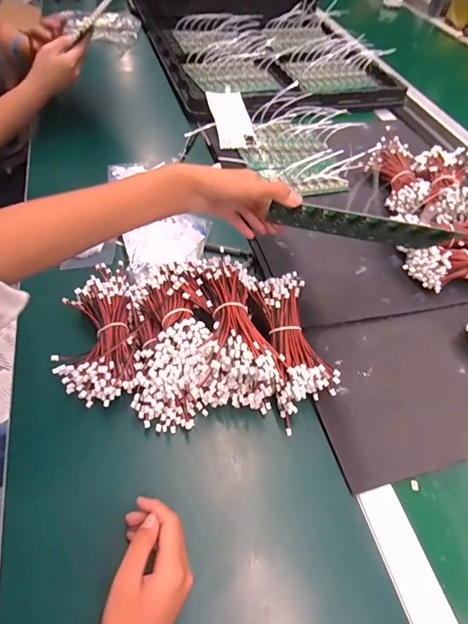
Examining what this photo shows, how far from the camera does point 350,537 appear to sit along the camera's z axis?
378 mm

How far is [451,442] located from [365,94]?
82.4 cm

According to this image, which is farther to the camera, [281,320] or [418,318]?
[418,318]

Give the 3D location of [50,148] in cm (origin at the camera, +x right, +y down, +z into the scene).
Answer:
(-43.6, -39.0, 90.0)

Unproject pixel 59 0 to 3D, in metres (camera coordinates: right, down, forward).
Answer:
(-0.545, -0.973, 1.181)

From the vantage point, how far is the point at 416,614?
13.42 inches

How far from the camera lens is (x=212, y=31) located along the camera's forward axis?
101.1 cm

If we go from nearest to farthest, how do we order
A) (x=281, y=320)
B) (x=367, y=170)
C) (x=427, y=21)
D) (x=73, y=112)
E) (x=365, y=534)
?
(x=365, y=534) → (x=281, y=320) → (x=367, y=170) → (x=73, y=112) → (x=427, y=21)

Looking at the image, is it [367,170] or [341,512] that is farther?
[367,170]

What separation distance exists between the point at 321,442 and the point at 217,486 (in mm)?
125

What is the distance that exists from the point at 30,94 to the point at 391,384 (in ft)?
2.518

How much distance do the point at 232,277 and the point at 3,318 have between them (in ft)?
0.773

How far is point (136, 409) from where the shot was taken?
0.422 m

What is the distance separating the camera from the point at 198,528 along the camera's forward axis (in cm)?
38.9

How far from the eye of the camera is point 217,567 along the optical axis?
14.53 inches

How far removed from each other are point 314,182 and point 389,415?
0.422m

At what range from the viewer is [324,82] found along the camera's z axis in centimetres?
94.0

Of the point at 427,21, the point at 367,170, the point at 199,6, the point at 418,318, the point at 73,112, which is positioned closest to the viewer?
the point at 418,318

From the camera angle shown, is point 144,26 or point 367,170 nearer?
point 367,170

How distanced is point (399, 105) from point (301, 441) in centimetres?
88.0

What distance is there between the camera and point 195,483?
407mm

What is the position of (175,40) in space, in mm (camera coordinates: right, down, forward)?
(-157, -730, 1016)

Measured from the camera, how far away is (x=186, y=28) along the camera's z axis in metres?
1.016
